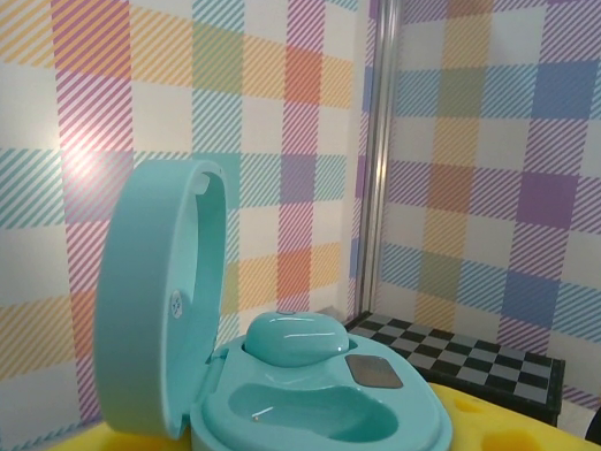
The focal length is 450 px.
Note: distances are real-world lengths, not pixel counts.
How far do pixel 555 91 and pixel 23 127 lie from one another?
75.5 centimetres

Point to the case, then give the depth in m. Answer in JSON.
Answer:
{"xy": [311, 415], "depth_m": 0.069}

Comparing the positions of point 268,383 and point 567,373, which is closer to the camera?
point 268,383

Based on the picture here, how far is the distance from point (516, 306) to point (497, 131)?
314 mm

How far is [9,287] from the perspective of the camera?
515mm

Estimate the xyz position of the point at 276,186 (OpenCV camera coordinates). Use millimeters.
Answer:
(-40, -66, 787)

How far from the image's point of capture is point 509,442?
6.8 cm

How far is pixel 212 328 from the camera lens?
3.70 inches

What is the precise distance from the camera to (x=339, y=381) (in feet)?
0.243

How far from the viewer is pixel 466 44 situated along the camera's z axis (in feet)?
2.673

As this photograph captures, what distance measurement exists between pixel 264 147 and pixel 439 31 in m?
0.409

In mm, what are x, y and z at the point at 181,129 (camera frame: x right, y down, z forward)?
(-165, -133, 640)

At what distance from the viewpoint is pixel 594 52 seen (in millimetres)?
678

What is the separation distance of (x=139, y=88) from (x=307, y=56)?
12.48 inches

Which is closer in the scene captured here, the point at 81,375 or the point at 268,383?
the point at 268,383

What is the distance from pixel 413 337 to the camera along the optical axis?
2.542 feet

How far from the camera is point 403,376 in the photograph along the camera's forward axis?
0.078m

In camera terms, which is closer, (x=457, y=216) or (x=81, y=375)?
(x=81, y=375)
